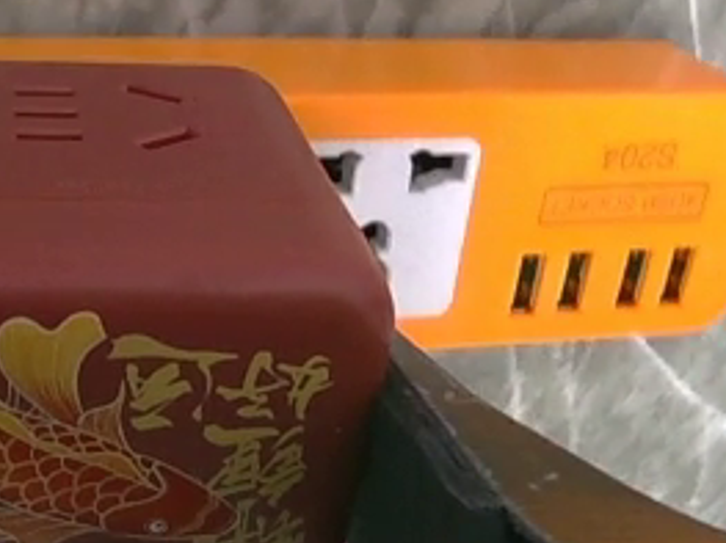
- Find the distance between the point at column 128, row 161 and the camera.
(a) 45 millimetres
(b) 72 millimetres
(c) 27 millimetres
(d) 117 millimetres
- (d)
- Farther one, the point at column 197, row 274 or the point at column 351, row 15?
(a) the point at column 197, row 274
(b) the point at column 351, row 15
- (b)
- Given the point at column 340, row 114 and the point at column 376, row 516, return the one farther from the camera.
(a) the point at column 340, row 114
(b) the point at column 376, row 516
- (a)
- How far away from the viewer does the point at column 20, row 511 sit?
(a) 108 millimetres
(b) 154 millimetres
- (a)
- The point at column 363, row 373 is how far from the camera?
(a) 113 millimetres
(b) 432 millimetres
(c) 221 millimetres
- (a)
